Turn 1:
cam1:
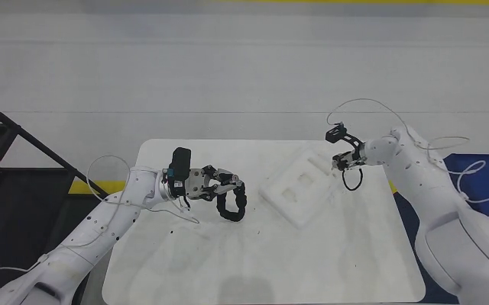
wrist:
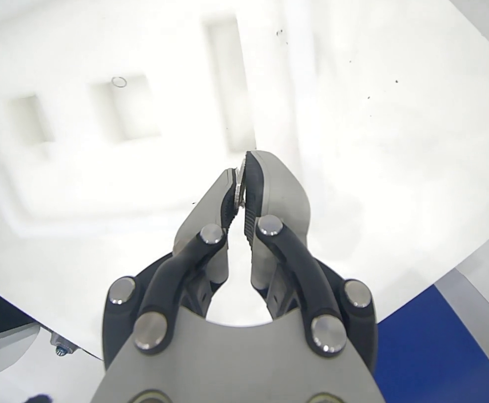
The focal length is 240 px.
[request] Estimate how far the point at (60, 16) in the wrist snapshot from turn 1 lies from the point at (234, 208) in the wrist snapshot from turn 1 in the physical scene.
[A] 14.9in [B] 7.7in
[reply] [B]
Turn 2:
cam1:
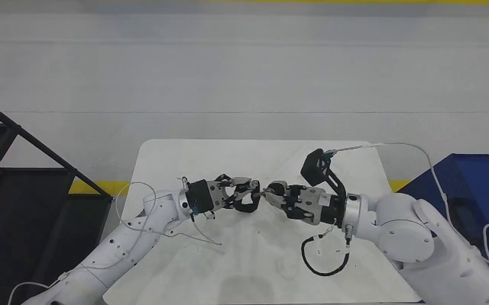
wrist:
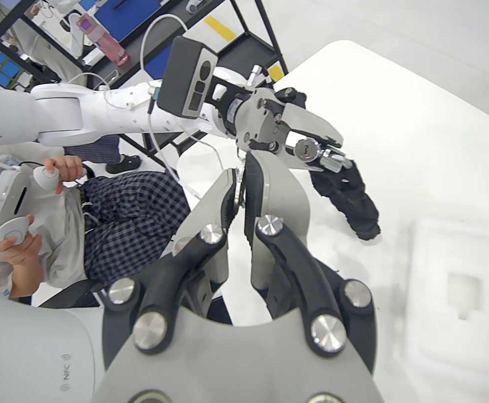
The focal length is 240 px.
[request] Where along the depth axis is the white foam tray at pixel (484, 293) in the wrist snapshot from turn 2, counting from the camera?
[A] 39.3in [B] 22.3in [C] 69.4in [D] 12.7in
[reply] [D]
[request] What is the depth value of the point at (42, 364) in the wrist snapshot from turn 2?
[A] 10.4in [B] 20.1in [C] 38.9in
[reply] [A]
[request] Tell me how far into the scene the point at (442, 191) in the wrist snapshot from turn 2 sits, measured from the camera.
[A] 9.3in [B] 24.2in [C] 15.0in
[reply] [C]
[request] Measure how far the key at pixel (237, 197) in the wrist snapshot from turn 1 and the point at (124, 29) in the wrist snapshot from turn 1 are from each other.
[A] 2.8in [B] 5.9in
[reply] [B]
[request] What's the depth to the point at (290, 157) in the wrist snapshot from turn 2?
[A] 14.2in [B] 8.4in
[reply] [B]
